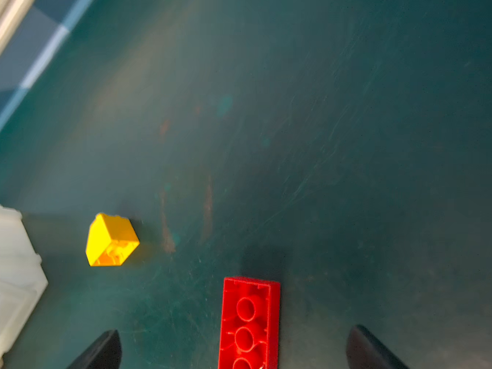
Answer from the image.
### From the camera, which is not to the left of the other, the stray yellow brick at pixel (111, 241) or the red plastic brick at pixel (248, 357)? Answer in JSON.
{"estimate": "the red plastic brick"}

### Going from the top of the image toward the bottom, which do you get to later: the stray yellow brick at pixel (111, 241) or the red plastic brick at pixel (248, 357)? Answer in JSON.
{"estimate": "the red plastic brick"}

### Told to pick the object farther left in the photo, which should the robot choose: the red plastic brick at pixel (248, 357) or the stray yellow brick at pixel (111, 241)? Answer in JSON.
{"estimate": "the stray yellow brick"}

